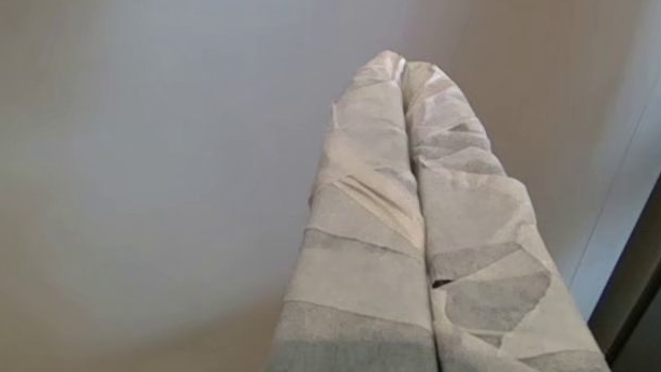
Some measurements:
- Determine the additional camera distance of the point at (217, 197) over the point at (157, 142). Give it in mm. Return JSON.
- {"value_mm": 43}
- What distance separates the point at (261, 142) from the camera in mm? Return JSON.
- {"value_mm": 308}
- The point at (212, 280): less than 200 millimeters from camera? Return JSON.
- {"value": false}
